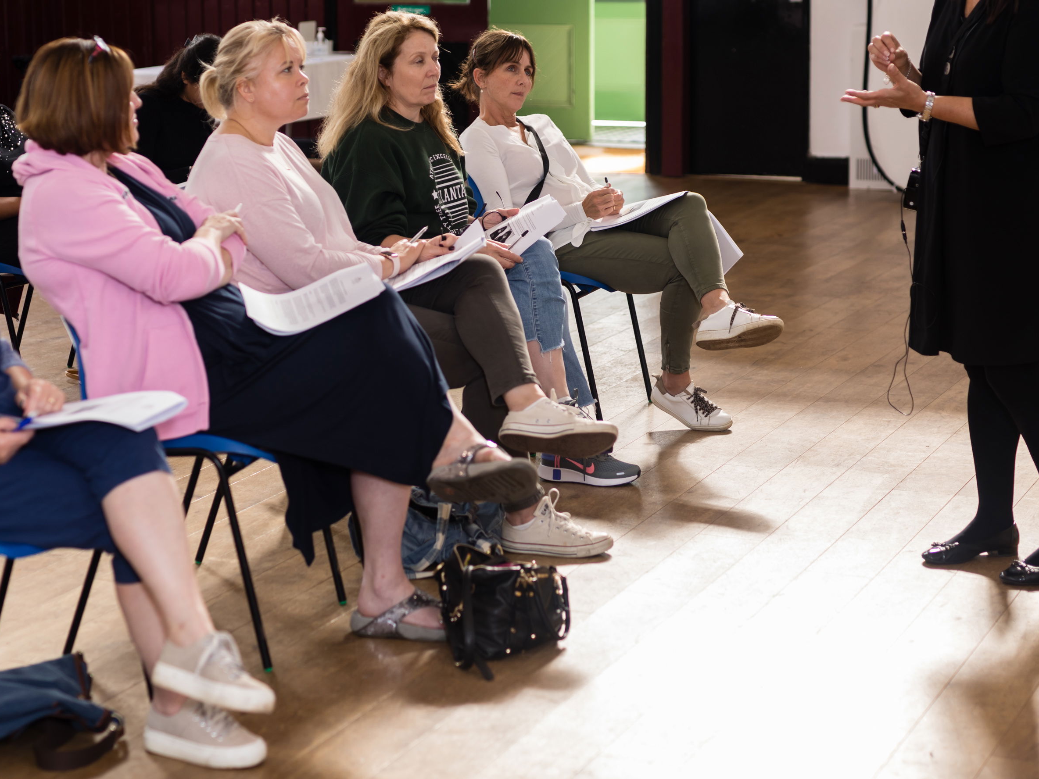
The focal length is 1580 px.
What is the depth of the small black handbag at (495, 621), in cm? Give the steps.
Edges: (485, 552), (485, 679)
Physical size ≈ 24.2 cm
Size in the image = 679 - 552 = 127 px
Depth = focal length · physical size / size in the image = 1580 · 24.2 / 127 = 301.1 cm
